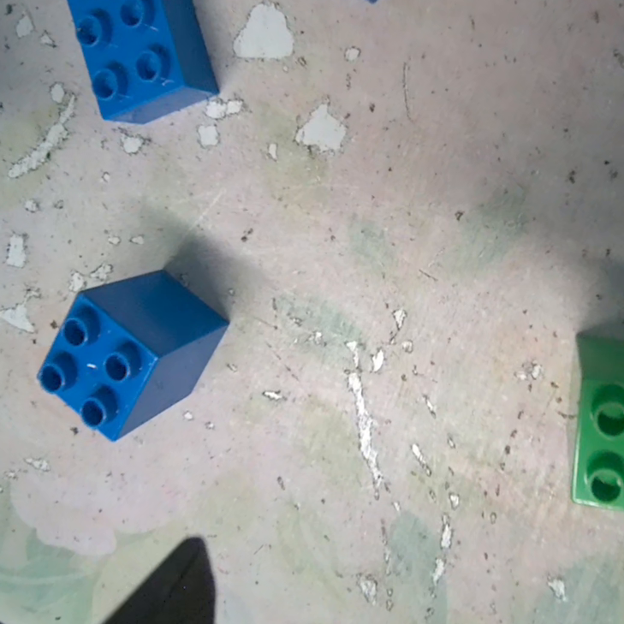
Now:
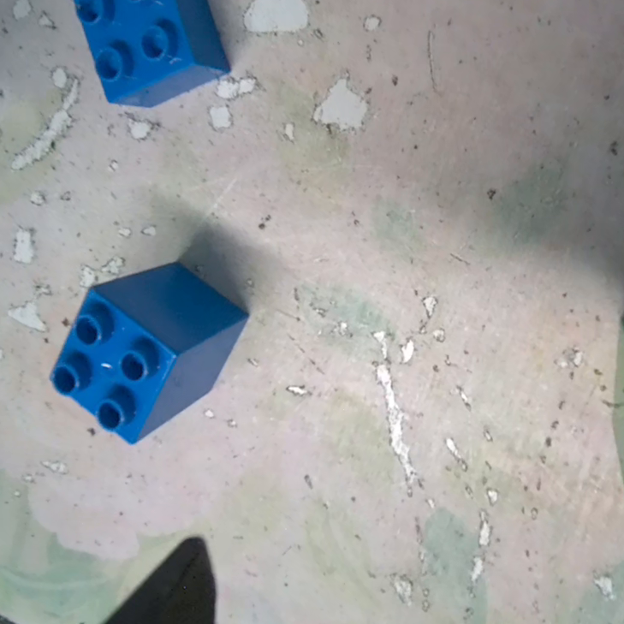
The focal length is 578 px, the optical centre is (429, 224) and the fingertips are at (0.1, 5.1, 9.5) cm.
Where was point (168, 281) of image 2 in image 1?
[154, 288]
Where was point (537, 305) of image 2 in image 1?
[499, 320]
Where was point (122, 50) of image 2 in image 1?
[118, 71]
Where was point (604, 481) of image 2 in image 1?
[559, 488]
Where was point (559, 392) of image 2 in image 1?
[518, 403]
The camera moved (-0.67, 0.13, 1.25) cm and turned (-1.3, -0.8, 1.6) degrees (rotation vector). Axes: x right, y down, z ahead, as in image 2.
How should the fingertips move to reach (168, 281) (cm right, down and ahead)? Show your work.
In image 1: (154, 288)
Lens distortion: small
Without the rotation = (154, 288) rotated by (1.3, 0.8, -1.6) degrees = (166, 282)
Parallax in x = 166 - 168 = -2 px, too small to triangulate
Depth by eye ≈ 18.4 cm
Right of the camera = (x - centre x) * depth / focal length = (168 - 429) * 18.4 / 578 = -8.3 cm
Down from the camera = (y - centre y) * depth / focal length = (281 - 224) * 18.4 / 578 = 1.8 cm
Offset = (right, down, depth) - fingertips = (-8.3, 1.8, 18.4) - (0.1, 5.1, 9.5) = (-8.4, -3.3, 8.9) cm
Between the fingers? no
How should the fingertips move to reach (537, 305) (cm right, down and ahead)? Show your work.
In image 1: (499, 320)
Lens distortion: small
Without the rotation = (499, 320) rotated by (1.3, 0.8, -1.6) degrees = (509, 305)
Parallax in x = 509 - 537 = -28 px
Pixels from centre = 509 - 429 = 80 px
Depth = (focal length * move right - pixels from centre * move ahead) / parallax = (578 * (-0.67) - 80 * 1.25) / (-28) = (-387.26 - 100) / (-28) = -487.26 / (-28) = 17.4 cm
Right of the camera = (x - centre x) * depth / focal length = (537 - 429) * 17.4 / 578 = 3.3 cm
Down from the camera = (y - centre y) * depth / focal length = (305 - 224) * 17.4 / 578 = 2.4 cm
Offset = (right, down, depth) - fingertips = (3.3, 2.4, 17.4) - (0.1, 5.1, 9.5) = (3.2, -2.7, 7.9) cm
Between the fingers? no
